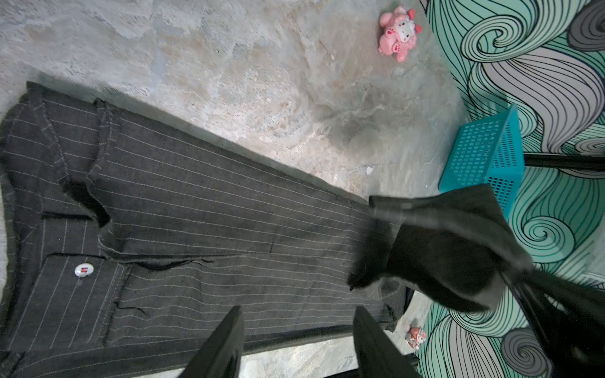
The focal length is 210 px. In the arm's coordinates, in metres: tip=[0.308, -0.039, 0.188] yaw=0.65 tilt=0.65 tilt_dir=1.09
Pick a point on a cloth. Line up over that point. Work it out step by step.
Cloth: at (200, 234)
Spot straight below the gripper: (207, 214)
Gap right in the picture ≈ -0.009 m
Gap up in the picture ≈ -0.018 m
Picture right, in the arm's axes = (cos(yaw), sin(yaw)) = (cos(0.65), sin(0.65)) = (0.796, 0.605)
Picture up, in the arm's axes = (-sin(yaw), cos(yaw)) = (-0.605, 0.796)
Move = gap right × picture right + gap up × picture up = -0.009 × (0.796, 0.605) + (-0.018) × (-0.605, 0.796) = (0.004, -0.020) m
Goal = tip + move = (0.308, -0.039) + (0.004, -0.020) = (0.312, -0.059) m
Length of the move = √(0.004² + (-0.020)²) = 0.02040 m
Lined up to begin with (within 0.02 m)? 0.02040 ≥ 0.02, so no
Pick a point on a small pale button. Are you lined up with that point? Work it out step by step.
Small pale button: at (85, 269)
Spot straight below the gripper: (207, 214)
Gap right in the picture ≈ -0.103 m
Gap up in the picture ≈ -0.028 m
Picture right, in the arm's axes = (cos(yaw), sin(yaw)) = (cos(0.65), sin(0.65)) = (0.796, 0.605)
Picture up, in the arm's axes = (-sin(yaw), cos(yaw)) = (-0.605, 0.796)
Move = gap right × picture right + gap up × picture up = -0.103 × (0.796, 0.605) + (-0.028) × (-0.605, 0.796) = (-0.065, -0.085) m
Goal = tip + move = (0.308, -0.039) + (-0.065, -0.085) = (0.243, -0.124) m
Length of the move = √((-0.065)² + (-0.085)²) = 0.107 m
Lined up (within 0.02 m)? 0.107 ≥ 0.02, so no
